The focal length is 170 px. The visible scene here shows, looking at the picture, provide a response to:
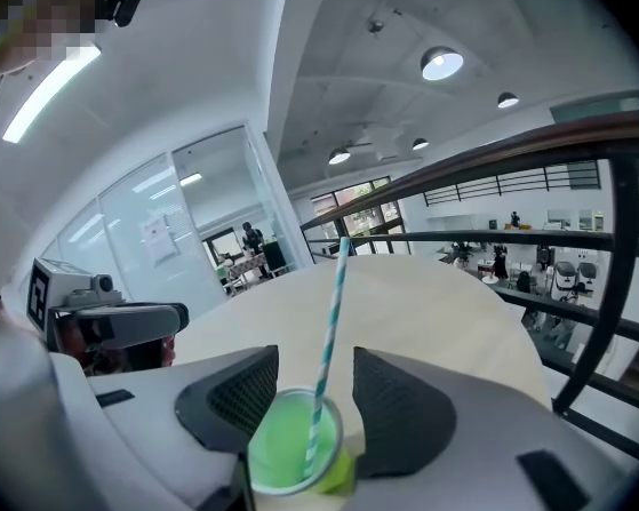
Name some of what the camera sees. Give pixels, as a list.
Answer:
- small translucent green plastic cup (285, 455)
- teal-and-white striped straw (333, 320)

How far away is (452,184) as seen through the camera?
1.433ft

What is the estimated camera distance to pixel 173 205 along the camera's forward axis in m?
1.479

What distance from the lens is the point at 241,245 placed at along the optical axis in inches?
187.09

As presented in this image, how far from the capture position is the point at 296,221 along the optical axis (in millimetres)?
1925

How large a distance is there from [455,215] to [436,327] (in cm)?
806.7

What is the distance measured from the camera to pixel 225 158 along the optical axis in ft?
11.345

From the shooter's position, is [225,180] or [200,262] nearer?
[200,262]

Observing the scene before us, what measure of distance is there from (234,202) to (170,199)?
2870 mm

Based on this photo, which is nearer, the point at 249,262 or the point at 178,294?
the point at 178,294

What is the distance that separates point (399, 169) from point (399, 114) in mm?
2227

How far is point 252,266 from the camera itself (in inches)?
133.90

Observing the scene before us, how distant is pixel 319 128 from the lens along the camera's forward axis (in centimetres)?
383.7

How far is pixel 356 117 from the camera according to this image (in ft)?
12.763

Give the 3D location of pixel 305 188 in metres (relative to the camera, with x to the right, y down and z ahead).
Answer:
(-0.390, -1.969, 4.819)

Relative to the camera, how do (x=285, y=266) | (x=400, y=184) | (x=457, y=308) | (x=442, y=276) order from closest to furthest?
(x=457, y=308)
(x=442, y=276)
(x=400, y=184)
(x=285, y=266)

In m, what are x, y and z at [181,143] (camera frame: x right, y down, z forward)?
(-1.555, -1.299, 1.431)

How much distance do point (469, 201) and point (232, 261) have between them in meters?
8.315
